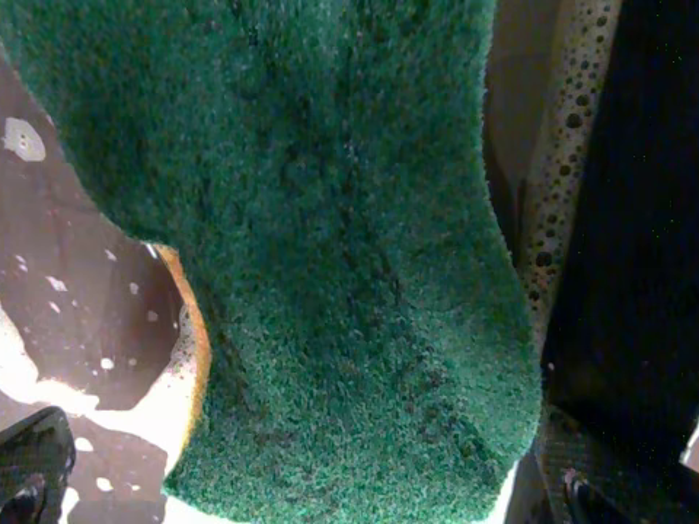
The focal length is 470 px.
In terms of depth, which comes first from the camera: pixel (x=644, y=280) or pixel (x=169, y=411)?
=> pixel (x=644, y=280)
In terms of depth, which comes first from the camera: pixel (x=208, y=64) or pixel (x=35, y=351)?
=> pixel (x=208, y=64)
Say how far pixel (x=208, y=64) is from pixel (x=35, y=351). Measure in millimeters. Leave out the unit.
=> 77
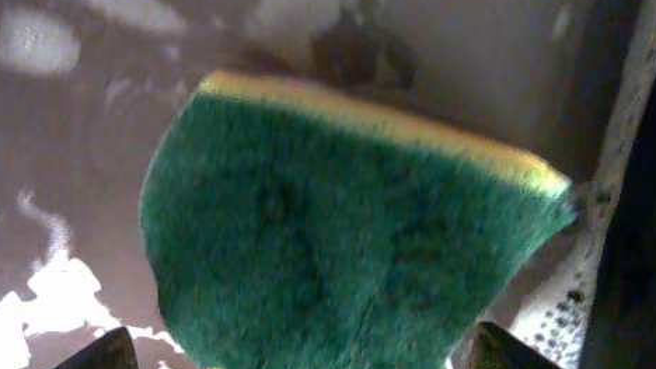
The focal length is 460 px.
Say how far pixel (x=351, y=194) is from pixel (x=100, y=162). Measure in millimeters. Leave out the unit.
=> 60
